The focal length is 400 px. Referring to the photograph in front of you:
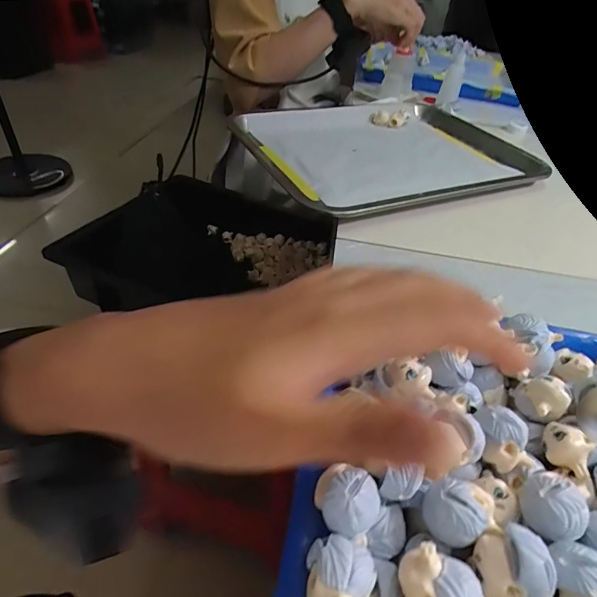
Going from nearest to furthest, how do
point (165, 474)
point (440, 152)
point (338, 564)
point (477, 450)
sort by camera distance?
1. point (338, 564)
2. point (477, 450)
3. point (440, 152)
4. point (165, 474)

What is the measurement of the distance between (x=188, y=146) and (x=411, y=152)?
1.526 feet

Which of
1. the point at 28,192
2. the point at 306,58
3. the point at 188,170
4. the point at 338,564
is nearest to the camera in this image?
the point at 338,564

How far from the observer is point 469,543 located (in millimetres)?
149

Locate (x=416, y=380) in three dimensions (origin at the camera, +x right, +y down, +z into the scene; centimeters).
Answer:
(5.6, 3.9, 19.0)

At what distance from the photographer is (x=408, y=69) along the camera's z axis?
658mm

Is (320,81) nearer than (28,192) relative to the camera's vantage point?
Yes

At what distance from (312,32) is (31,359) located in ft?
1.991

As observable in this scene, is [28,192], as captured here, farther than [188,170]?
Yes

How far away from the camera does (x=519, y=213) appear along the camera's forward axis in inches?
17.55

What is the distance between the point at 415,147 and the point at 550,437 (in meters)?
0.437

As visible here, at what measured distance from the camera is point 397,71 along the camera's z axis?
0.641m

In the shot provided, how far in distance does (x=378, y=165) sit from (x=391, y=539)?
1.350ft

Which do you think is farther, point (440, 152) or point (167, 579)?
point (167, 579)

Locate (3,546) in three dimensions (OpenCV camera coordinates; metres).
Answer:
(-0.477, 0.401, 0.648)

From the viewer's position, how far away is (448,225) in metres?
0.421

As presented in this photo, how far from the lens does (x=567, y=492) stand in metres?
0.157

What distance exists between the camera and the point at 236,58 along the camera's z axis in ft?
1.943

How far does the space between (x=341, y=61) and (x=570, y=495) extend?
689mm

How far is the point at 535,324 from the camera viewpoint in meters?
0.235

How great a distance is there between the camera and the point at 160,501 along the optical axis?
0.721 metres

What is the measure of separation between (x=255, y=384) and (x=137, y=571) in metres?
0.792

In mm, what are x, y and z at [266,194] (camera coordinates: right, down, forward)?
(-62, -203, 781)
